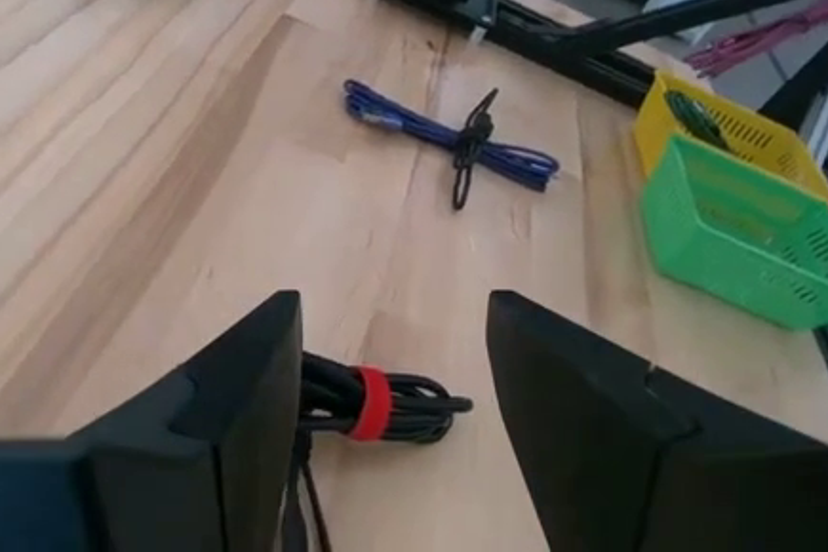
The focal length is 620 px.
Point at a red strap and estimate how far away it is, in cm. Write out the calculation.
Position in the image: (379, 400)
Edge pixels: (367, 440), (377, 370)
Apparent size = sqrt((377 - 367)^2 + (440 - 370)^2) = 71 px
True size ≈ 2.9 cm
Distance from the camera = focal length * true size / apparent size = 620 * 2.9 / 71 = 25.3 cm
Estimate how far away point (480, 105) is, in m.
0.500
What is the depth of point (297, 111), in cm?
43.1
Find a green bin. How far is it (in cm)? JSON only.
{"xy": [798, 276], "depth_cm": 41.3}
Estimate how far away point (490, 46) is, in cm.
60.6
